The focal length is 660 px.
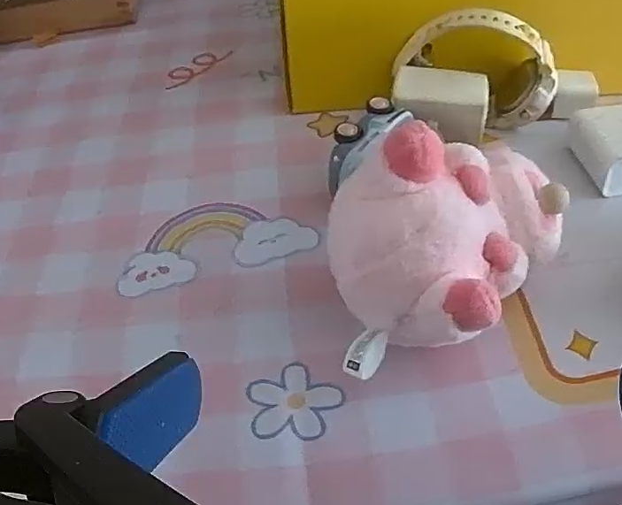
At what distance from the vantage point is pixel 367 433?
0.255m

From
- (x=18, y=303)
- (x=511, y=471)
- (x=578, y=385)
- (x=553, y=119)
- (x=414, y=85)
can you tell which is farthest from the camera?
(x=553, y=119)

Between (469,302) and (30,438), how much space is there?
0.573 feet

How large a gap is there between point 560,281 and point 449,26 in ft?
0.509

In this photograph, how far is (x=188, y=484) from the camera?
0.246 m

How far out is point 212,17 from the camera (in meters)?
0.525

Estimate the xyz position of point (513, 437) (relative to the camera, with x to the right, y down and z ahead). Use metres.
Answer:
(0.078, 0.075, 0.246)

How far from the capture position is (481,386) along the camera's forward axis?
26.5 cm

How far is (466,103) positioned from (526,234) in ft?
0.377

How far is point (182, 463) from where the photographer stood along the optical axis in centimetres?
25.2

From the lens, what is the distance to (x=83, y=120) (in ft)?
1.408

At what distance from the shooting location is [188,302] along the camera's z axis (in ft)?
1.021

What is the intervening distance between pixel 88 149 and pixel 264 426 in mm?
232

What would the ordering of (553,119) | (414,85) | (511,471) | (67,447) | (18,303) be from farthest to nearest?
1. (553,119)
2. (414,85)
3. (18,303)
4. (511,471)
5. (67,447)

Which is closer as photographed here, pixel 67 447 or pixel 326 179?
pixel 67 447

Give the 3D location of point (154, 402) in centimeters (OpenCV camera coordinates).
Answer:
(-3.1, 3.0, 12.6)

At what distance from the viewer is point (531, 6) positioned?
35.9 centimetres

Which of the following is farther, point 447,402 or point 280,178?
point 280,178

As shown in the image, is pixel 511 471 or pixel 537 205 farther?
pixel 537 205

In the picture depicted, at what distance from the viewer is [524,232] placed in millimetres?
259

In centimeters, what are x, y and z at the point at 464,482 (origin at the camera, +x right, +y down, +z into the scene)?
(5.6, 8.8, 23.6)

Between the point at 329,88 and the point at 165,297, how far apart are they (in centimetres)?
17.1

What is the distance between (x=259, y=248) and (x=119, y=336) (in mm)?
83
